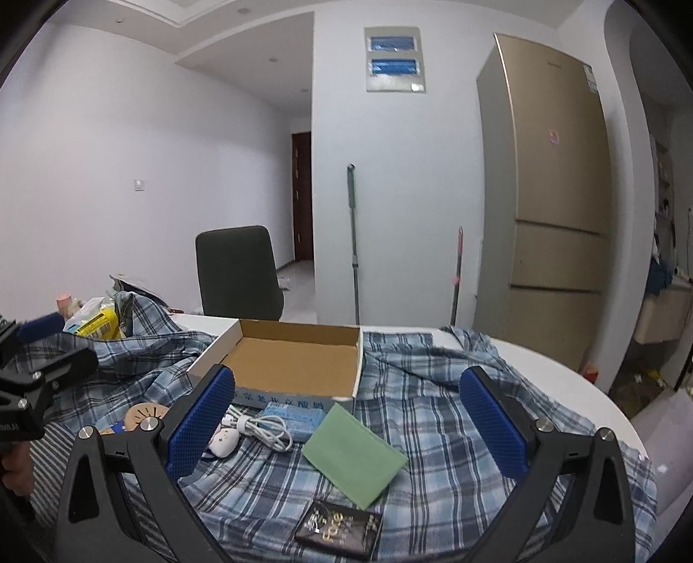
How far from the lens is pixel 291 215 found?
14.083 feet

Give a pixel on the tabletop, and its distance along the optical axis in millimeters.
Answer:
[543, 370], 368 millimeters

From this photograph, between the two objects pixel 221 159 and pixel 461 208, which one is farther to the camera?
pixel 221 159

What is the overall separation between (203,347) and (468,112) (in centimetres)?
157.4

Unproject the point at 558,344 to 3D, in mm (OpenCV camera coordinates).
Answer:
(957, 273, 897)

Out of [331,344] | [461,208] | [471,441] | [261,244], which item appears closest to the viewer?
[471,441]

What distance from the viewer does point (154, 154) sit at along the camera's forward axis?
58.69 inches

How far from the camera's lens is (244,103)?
2.52m

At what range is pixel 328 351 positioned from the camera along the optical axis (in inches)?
18.21

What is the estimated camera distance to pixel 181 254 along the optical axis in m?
1.99

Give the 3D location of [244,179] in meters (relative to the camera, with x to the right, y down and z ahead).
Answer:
(-1.206, -1.215, 2.853)

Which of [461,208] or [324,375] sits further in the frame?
[461,208]

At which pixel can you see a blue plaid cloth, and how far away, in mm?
(433, 416), 301 mm

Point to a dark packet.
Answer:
(339, 528)

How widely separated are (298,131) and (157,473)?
4643 mm

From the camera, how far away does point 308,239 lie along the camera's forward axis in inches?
171.10

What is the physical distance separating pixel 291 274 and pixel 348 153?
2.73 m

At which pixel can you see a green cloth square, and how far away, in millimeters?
(352, 456), 216 millimeters

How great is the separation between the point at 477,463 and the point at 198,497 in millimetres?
295

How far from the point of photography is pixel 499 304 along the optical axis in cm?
102.7

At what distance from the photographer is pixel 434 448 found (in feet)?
0.82
